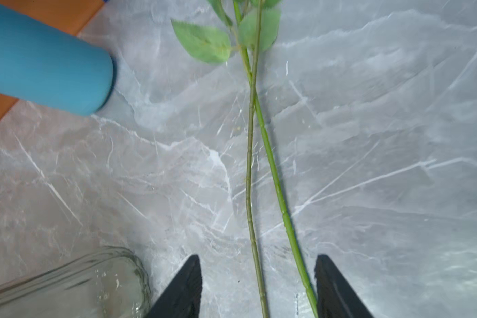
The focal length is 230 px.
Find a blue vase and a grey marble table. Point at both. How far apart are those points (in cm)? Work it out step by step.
Blue vase: at (27, 54), depth ≈ 25.1 cm
Grey marble table: at (434, 115), depth ≈ 15.1 cm
Difference in the image plane ≈ 37.6 cm
Depth difference = 25.1 − 15.1 = 10.0 cm
Distance = √(difference in the image plane² + depth difference²) = √(37.6² + 10.0²) = 38.9 cm
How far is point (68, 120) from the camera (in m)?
0.380
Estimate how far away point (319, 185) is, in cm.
17.7
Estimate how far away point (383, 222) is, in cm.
15.4
